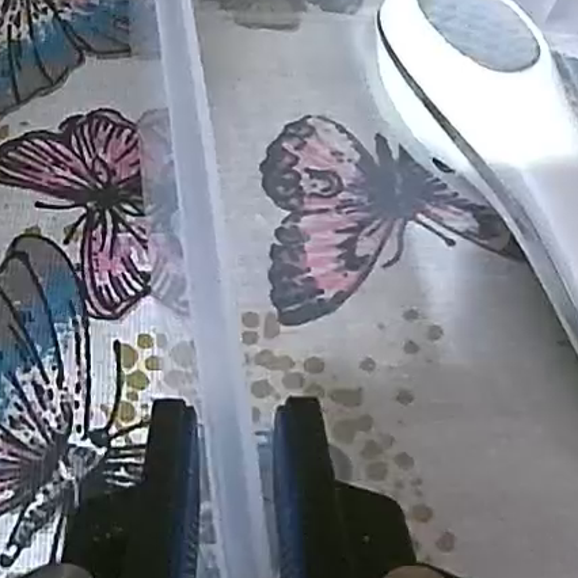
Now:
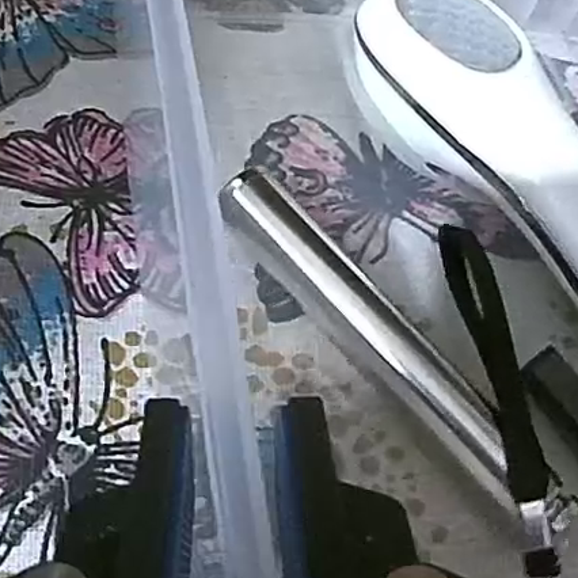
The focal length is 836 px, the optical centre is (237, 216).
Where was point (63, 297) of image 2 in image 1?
[75, 300]
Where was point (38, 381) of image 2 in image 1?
[50, 384]
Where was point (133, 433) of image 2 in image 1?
[142, 436]
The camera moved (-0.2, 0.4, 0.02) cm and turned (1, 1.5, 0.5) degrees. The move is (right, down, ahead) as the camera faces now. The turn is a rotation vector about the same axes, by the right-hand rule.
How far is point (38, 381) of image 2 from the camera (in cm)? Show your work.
Match in image 1: (50, 384)
Lens distortion: too large to triangulate
Estimated depth: about 16.4 cm
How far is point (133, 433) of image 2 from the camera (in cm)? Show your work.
Match in image 1: (142, 436)
Lens distortion: too large to triangulate
Estimated depth: about 16.2 cm
